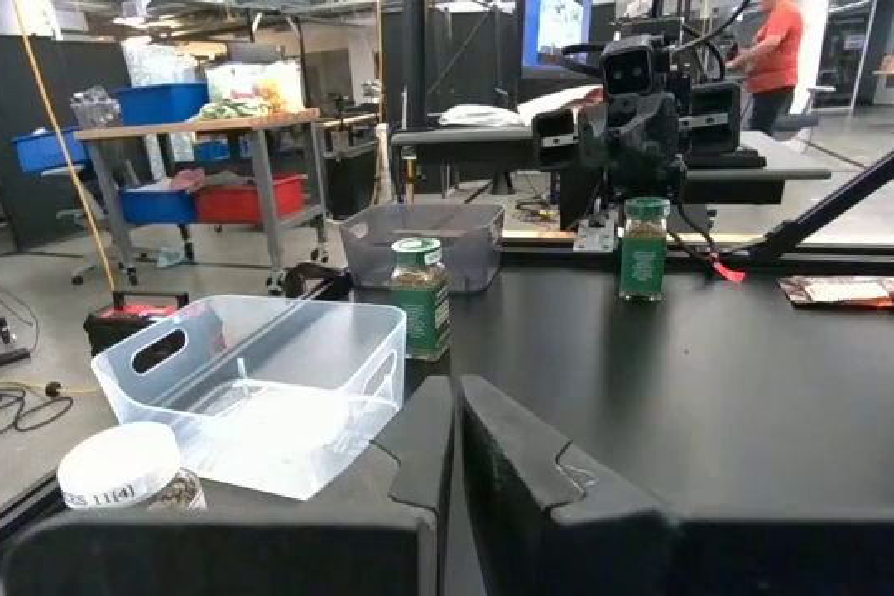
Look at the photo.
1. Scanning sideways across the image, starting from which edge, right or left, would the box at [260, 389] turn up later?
right
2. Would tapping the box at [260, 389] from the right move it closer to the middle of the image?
no
